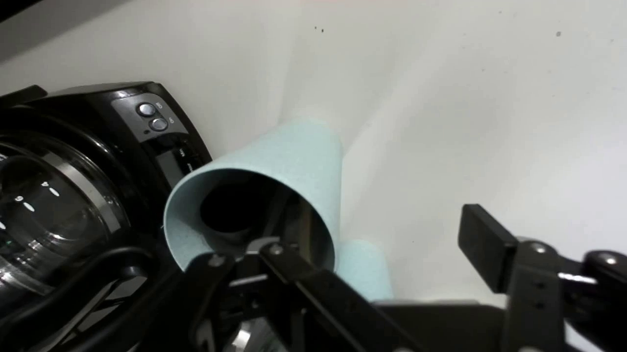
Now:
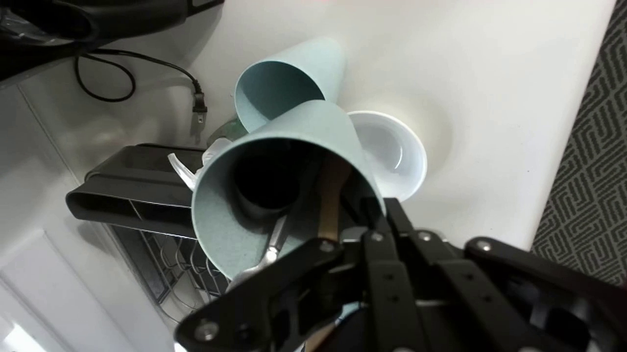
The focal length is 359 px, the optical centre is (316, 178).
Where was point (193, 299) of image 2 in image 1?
out of view
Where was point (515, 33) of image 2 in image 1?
[604, 202]
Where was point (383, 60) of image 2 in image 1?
[435, 252]
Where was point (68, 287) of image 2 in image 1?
out of view
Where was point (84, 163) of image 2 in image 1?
out of view
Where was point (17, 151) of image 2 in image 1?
out of view
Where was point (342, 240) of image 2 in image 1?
on the gripper
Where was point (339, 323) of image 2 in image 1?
on the gripper
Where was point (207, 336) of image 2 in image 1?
on the gripper
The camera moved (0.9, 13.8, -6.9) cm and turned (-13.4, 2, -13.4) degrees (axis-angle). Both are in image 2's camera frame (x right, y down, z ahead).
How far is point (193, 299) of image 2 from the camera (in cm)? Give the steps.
In image 1: out of view, so can't triangulate
Depth by eye ≈ 76.0 cm
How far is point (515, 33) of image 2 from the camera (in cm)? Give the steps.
In image 1: (604, 202)
Lens distortion: small
With the camera's turn undone = (604, 202) rotated by (13.4, -2, 13.4) degrees = (578, 182)
Parallax in y = 182 − 33 = 149 px
Pixels from centre = 182 − 178 = 4 px
Depth = (focal length × move down − pixels from centre × move ahead) ÷ parallax = (359 × 13.8 − 4 × (-6.9)) ÷ 149 = (4954.2 − (-27.6)) ÷ 149 = 4981.8 ÷ 149 = 33.4 cm
